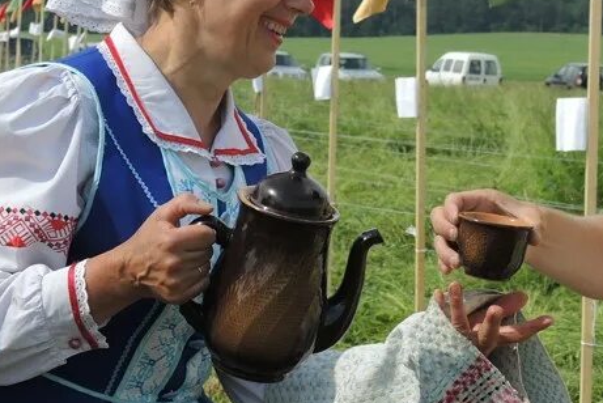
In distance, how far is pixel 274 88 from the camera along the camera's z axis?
1976 centimetres

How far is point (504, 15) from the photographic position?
58020 mm

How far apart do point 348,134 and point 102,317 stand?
12.2m

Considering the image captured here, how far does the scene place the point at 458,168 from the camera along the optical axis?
448 inches

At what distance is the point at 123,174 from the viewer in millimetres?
2214

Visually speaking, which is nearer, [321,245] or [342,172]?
[321,245]

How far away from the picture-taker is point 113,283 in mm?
2041

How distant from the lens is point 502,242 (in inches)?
94.2

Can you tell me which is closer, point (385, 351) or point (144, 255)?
point (144, 255)

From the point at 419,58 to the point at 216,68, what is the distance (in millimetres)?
4312

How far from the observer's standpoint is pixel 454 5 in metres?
59.1

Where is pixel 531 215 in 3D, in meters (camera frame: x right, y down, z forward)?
(0.43, 0.03, 2.58)

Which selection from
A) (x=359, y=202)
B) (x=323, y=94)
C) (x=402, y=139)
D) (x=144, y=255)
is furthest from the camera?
(x=402, y=139)

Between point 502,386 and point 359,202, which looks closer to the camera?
point 502,386

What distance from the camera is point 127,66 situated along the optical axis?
2318 mm

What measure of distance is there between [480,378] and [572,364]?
4.06m

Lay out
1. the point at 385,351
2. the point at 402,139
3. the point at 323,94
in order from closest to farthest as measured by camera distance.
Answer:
the point at 385,351 < the point at 323,94 < the point at 402,139

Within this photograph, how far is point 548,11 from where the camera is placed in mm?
56874

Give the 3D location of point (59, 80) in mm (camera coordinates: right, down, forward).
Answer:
(-381, -192, 2229)

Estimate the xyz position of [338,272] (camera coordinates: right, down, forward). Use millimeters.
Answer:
(204, 396, 7765)

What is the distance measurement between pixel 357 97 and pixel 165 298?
49.9 ft

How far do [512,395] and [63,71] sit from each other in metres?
0.90

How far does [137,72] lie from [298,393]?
64cm
